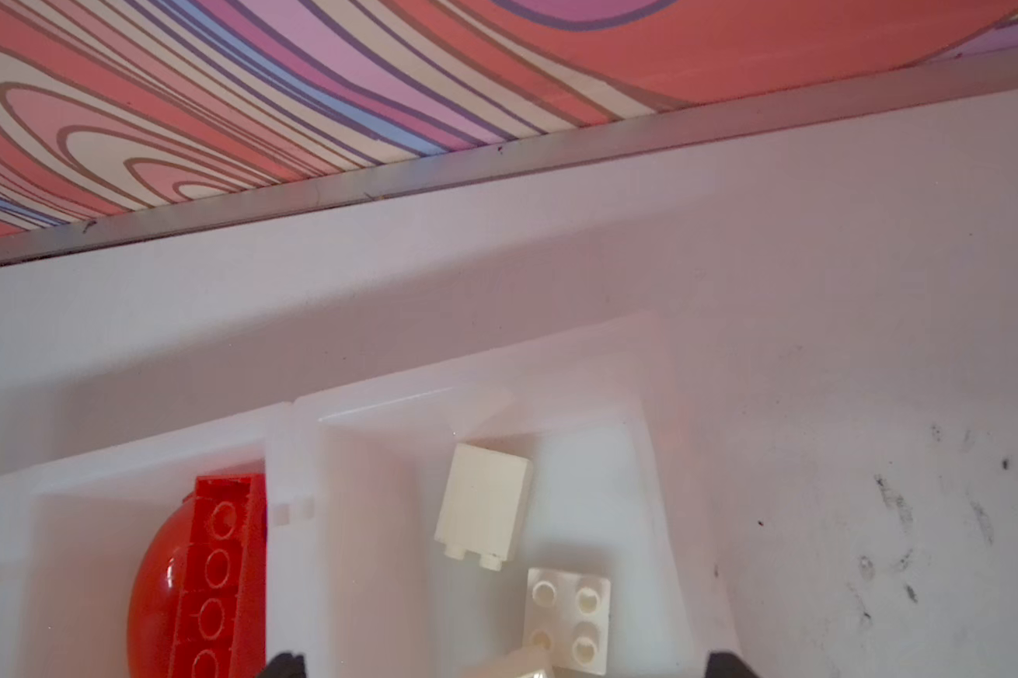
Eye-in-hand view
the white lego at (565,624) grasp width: 3.2 cm
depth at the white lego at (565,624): 20.1 cm
